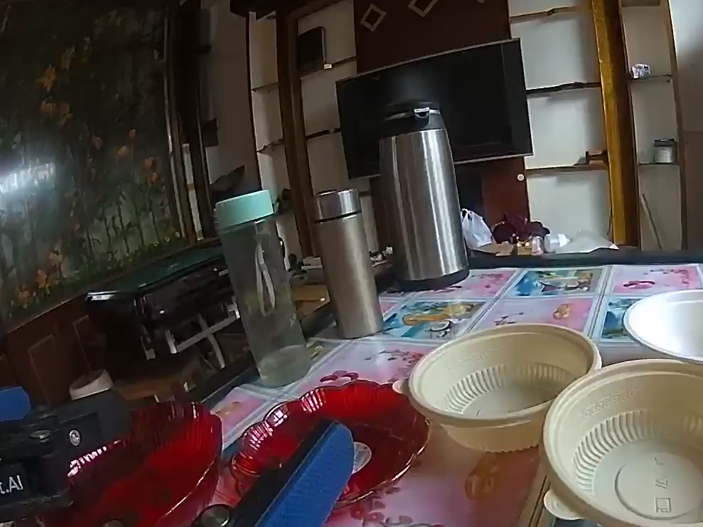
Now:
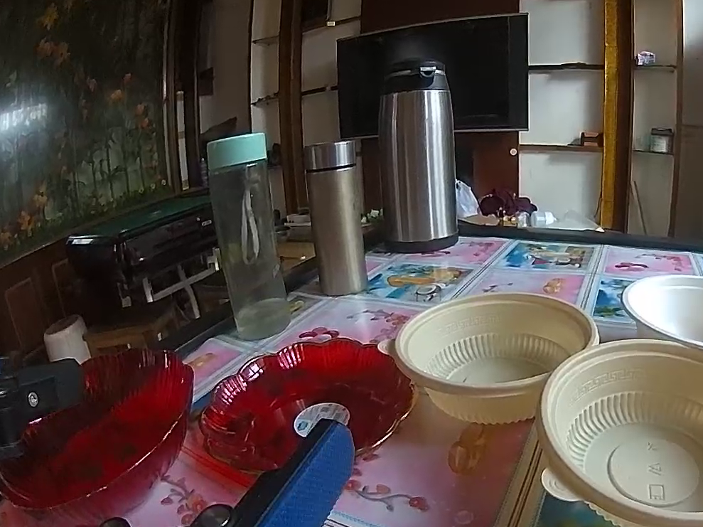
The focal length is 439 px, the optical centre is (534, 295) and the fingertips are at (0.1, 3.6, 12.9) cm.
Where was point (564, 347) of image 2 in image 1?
[570, 372]
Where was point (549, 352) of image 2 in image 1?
[558, 378]
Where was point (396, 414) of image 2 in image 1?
[413, 448]
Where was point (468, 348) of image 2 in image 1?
[480, 381]
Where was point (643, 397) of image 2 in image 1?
[648, 414]
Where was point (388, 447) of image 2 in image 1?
[408, 480]
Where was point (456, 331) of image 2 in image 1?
[467, 366]
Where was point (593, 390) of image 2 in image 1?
[597, 413]
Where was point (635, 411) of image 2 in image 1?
[640, 428]
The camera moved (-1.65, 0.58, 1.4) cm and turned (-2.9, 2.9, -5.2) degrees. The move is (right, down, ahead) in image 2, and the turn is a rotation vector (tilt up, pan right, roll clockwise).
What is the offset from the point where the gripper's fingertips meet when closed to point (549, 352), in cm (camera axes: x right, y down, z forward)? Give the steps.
Same point in image 1: (558, 378)
Lens distortion: small
With the camera's turn undone = (558, 378) rotated by (2.9, -2.9, 5.2) degrees = (529, 356)
Disparity in x = 529 - 549 = -20 px
Pixels from centre = 529 - 534 = -5 px
Depth = (focal length * move right - pixels from centre * move ahead) / disparity = (439 * (-1.65) - (-5) * 1.4) / (-20) = (-724.35 - (-7)) / (-20) = -717.35 / (-20) = 35.9 cm
Right of the camera = (x - centre x) * depth / focal length = (549 - 534) * 35.9 / 439 = 1.2 cm
Down from the camera = (y - centre y) * depth / focal length = (352 - 295) * 35.9 / 439 = 4.7 cm
Offset = (right, down, depth) - fingertips = (1.2, 4.7, 35.9) - (0.1, 3.6, 12.9) = (1.1, 1.1, 23.0) cm
Between the fingers? no
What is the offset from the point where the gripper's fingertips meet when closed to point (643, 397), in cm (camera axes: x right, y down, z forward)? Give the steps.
Same point in image 1: (648, 414)
Lens distortion: small
With the camera's turn undone = (648, 414) rotated by (2.9, -2.9, 5.2) degrees = (613, 398)
Disparity in x = 613 - 643 = -30 px
Pixels from centre = 613 - 534 = 79 px
Depth = (focal length * move right - pixels from centre * move ahead) / disparity = (439 * (-1.65) - 79 * 1.4) / (-30) = (-724.35 - 110.6) / (-30) = -834.95 / (-30) = 27.8 cm
Right of the camera: about 7.2 cm
Down from the camera: about 6.7 cm
Offset = (right, down, depth) - fingertips = (7.2, 6.7, 27.8) - (0.1, 3.6, 12.9) = (7.1, 3.1, 14.9) cm
Between the fingers? no
